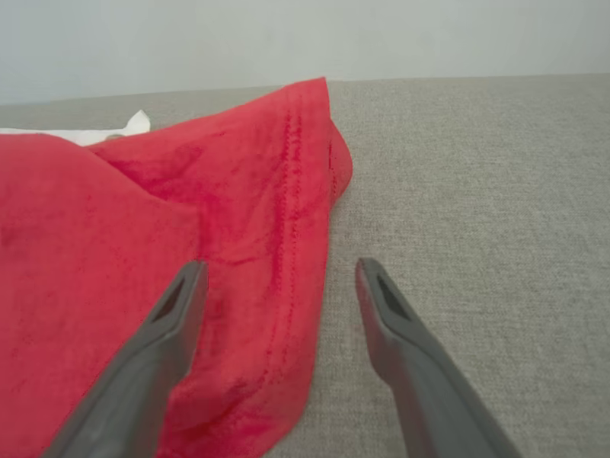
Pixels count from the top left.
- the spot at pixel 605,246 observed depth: 153 mm
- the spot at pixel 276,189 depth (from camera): 142 mm
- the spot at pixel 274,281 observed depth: 126 mm
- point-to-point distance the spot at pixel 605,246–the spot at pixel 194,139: 171 mm
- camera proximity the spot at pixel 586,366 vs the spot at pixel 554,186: The spot at pixel 586,366
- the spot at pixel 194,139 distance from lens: 144 mm
